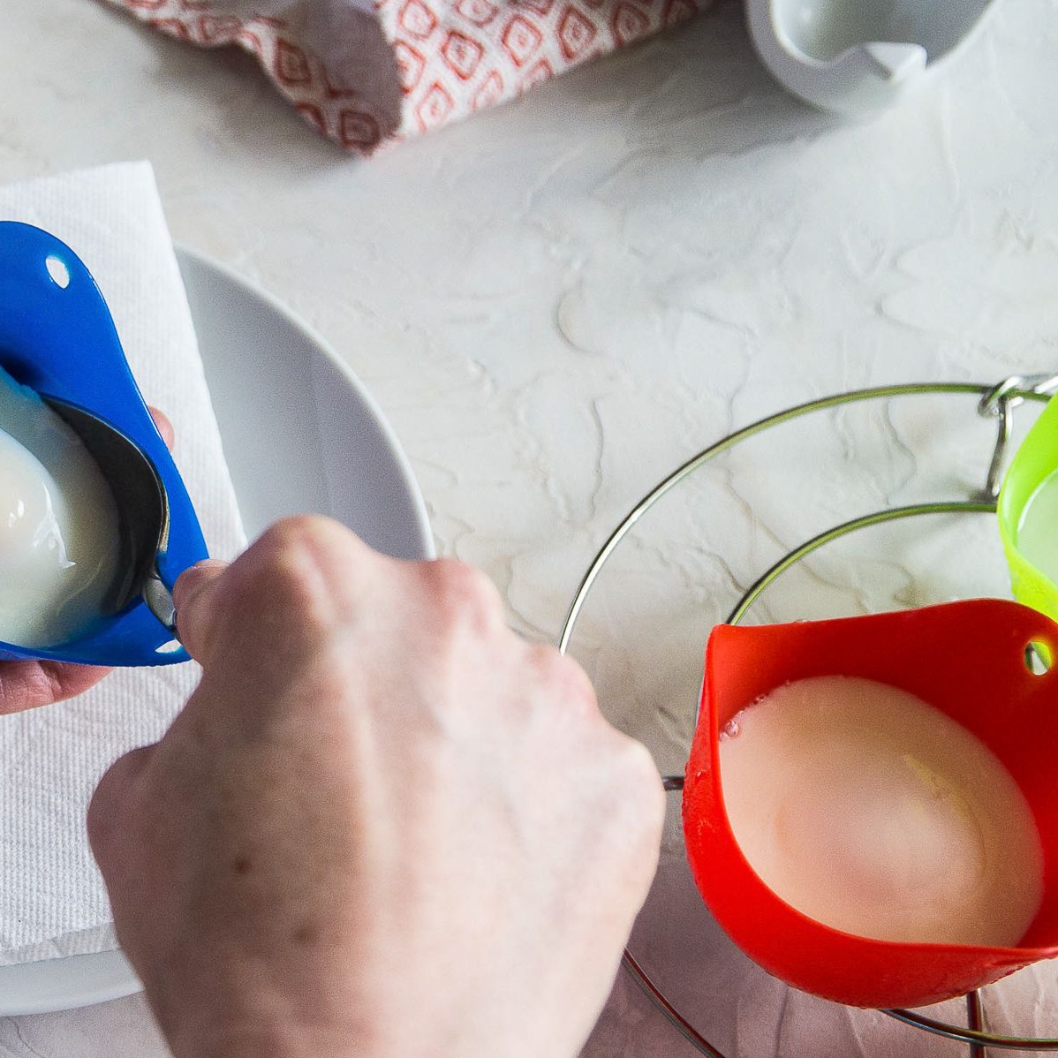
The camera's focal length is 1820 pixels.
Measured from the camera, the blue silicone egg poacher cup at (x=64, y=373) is 39 cm away.
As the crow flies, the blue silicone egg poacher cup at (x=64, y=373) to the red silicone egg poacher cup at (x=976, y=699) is 20 cm.
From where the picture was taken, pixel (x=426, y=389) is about 46 cm away.
